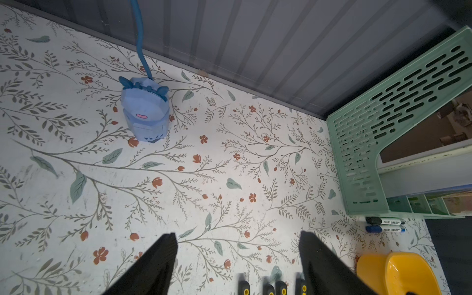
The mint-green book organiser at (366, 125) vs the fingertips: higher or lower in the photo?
In the photo, the mint-green book organiser at (366, 125) appears higher than the fingertips.
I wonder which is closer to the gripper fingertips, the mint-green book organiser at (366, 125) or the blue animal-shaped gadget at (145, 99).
Go with the blue animal-shaped gadget.
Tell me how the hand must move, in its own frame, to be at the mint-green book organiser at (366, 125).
It's 30.1 cm to the right, 4.1 cm down and 29.7 cm forward.
